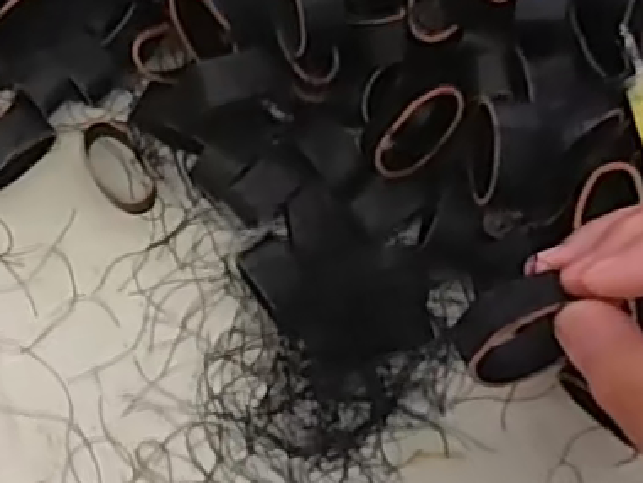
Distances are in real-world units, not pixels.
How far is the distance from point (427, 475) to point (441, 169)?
0.118 meters

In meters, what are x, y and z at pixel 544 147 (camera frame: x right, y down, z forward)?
(0.080, -0.034, 0.373)

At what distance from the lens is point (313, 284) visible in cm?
37.2

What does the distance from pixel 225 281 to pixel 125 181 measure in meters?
0.058

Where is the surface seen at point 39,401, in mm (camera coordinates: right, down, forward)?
(-110, 63, 362)

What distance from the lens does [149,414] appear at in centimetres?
36.7

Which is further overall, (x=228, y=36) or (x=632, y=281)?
(x=228, y=36)

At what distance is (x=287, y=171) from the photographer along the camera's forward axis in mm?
377

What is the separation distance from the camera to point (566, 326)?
287mm

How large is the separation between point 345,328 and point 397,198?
0.180ft

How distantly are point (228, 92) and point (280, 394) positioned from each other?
0.118 m

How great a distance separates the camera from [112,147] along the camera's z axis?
38.8 cm

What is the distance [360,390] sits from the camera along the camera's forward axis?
1.230 ft

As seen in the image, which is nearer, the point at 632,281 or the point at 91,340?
the point at 632,281

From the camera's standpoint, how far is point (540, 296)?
0.294 metres

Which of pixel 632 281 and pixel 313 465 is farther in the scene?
pixel 313 465

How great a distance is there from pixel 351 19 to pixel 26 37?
0.131m

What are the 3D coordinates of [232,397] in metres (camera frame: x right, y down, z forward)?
(-0.035, 0.061, 0.373)

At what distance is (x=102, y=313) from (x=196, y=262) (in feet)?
0.142

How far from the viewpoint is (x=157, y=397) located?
0.370 meters

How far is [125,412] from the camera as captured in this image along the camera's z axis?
0.366 meters
